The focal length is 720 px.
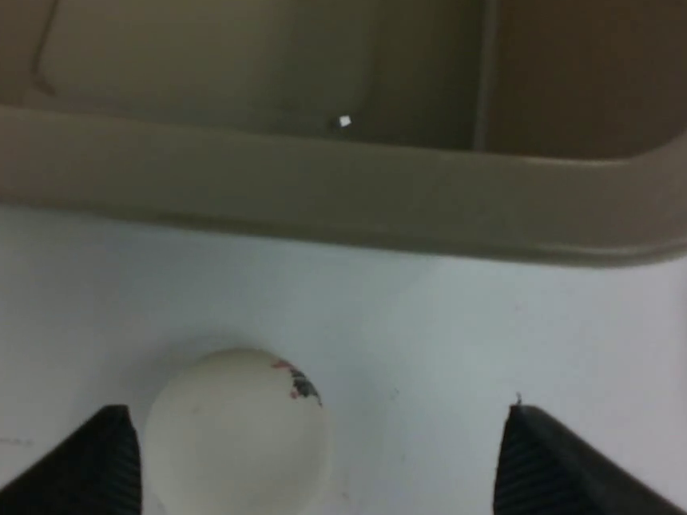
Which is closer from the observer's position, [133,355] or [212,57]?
[133,355]

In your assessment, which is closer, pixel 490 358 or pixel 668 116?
pixel 668 116

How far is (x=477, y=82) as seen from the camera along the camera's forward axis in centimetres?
20.7

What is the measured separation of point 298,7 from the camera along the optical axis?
21.8 centimetres

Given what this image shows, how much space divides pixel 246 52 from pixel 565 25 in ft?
0.300

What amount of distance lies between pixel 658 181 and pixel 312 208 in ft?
0.146

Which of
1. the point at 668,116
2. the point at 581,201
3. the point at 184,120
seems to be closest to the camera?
the point at 581,201

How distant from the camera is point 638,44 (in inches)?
5.11

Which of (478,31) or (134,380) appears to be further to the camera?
(478,31)

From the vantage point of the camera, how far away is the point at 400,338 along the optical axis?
7.24 inches

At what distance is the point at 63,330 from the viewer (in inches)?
7.22

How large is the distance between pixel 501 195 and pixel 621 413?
10.6cm

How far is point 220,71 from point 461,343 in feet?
0.339

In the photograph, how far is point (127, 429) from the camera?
107 mm

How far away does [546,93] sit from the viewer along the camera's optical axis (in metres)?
0.163

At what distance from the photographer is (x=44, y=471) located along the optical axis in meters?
0.089

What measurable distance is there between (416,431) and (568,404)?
37mm

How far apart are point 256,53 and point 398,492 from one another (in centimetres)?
12.8

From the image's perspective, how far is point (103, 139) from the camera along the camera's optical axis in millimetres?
98

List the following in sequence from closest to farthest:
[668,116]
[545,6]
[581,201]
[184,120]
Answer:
1. [581,201]
2. [668,116]
3. [545,6]
4. [184,120]

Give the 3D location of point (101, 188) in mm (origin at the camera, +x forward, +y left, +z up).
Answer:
(95, 32, 9)

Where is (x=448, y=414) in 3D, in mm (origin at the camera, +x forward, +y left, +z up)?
(177, -26, -38)

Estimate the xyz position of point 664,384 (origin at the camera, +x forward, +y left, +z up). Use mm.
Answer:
(181, -78, -31)
